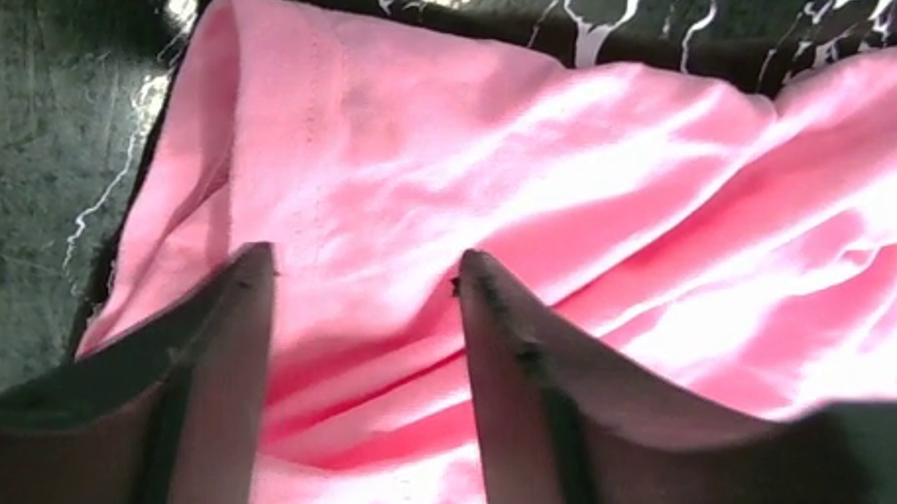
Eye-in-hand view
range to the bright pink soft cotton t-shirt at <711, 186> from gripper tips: 12 cm.
